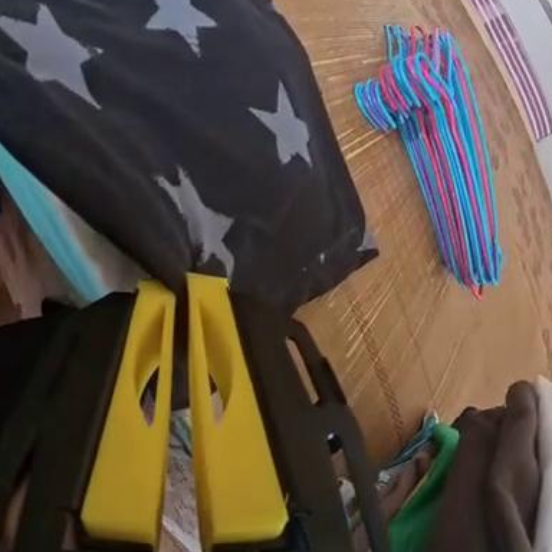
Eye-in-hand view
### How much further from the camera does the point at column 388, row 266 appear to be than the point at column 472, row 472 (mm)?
roughly 240 millimetres

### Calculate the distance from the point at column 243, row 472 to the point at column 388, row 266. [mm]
roughly 451 millimetres

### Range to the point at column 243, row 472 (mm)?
roughly 67 millimetres

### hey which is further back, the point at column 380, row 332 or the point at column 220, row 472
the point at column 380, row 332

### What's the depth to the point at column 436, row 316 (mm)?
roughly 571 millimetres

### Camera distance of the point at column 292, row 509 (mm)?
roughly 62 millimetres

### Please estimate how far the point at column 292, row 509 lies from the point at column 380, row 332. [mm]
roughly 410 millimetres

